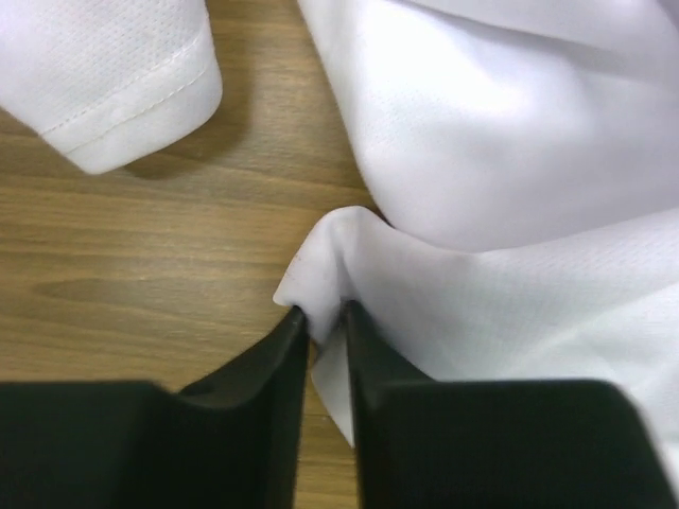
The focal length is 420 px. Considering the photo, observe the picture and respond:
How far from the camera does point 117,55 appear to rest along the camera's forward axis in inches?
3.86

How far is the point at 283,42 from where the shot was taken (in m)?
0.130

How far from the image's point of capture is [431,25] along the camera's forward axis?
0.105 m

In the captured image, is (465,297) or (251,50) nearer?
(465,297)

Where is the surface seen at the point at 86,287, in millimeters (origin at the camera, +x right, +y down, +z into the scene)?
(-93, 11, 150)

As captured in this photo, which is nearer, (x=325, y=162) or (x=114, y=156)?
(x=114, y=156)

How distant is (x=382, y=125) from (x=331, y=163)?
1.27 inches

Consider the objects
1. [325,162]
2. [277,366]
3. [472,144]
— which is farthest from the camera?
[325,162]

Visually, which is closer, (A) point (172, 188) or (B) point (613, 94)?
(B) point (613, 94)

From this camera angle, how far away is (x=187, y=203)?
0.467ft

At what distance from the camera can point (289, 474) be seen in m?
0.104

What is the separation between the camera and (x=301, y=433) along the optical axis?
0.538 ft

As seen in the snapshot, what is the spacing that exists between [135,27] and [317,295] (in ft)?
0.285

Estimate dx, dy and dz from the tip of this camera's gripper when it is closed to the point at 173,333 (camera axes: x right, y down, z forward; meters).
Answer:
(-0.057, 0.009, 0.005)

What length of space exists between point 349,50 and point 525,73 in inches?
1.85

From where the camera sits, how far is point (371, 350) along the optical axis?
0.322 ft

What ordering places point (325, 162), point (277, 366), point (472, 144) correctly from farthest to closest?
point (325, 162) > point (472, 144) > point (277, 366)

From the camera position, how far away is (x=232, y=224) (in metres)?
0.144

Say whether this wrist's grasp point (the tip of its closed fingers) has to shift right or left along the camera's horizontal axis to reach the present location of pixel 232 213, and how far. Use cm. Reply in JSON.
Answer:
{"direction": "left", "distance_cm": 3.2}

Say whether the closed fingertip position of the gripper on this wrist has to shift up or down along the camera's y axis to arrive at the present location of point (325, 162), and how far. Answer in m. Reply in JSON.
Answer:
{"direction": "up", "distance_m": 0.051}

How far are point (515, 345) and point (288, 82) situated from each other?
0.105m

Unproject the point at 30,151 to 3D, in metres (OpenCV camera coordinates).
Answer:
(-0.105, -0.035, 0.138)

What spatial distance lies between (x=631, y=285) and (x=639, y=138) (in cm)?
4.8

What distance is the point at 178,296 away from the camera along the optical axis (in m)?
0.150

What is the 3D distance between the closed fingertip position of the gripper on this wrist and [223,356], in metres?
0.043

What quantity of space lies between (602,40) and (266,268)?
120 mm

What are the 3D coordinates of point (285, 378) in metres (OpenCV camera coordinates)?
(-0.013, 0.029, 0.099)
